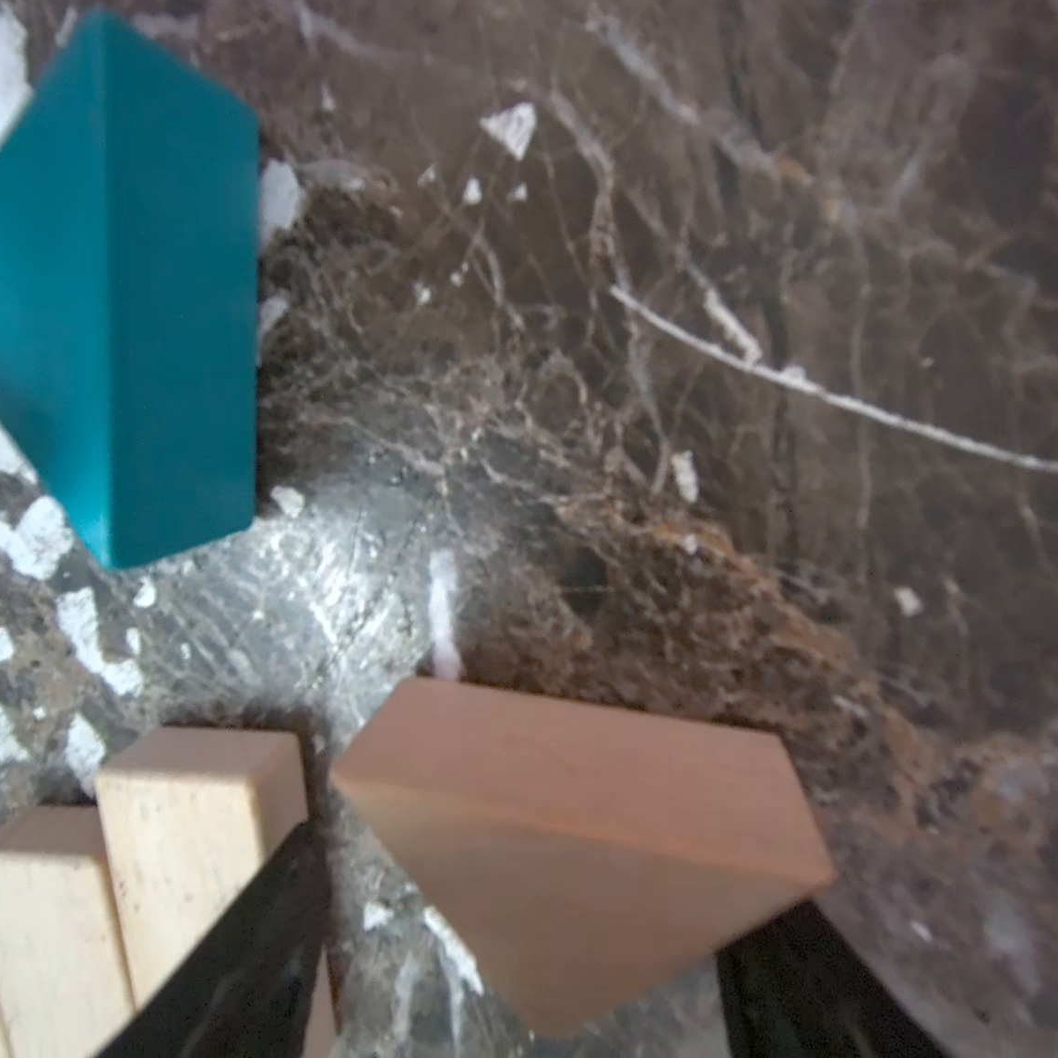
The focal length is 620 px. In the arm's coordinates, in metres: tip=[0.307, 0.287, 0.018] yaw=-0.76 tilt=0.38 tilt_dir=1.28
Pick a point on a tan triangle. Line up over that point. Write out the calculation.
Tan triangle: pixel (575, 792)
Going straight down, the gripper lands at: (518, 861)
Gap right in the image ≈ 0.010 m
Gap up in the image ≈ 0.022 m
Image right, in the arm's axes = (cos(yaw), sin(yaw)) = (cos(-0.76), sin(-0.76)) = (0.725, -0.689)
Image up, in the arm's axes = (-sin(yaw), cos(yaw)) = (0.689, 0.725)
Move = gap right × image right + gap up × image up = 0.010 × (0.725, -0.689) + 0.022 × (0.689, 0.725) = (0.022, 0.009) m
Goal = tip + move = (0.307, 0.287) + (0.022, 0.009) = (0.329, 0.296) m
Length of the move = √(0.022² + 0.009²) = 0.024 m
Already lined up (within 0.02 m)? 0.024 ≥ 0.02, so no
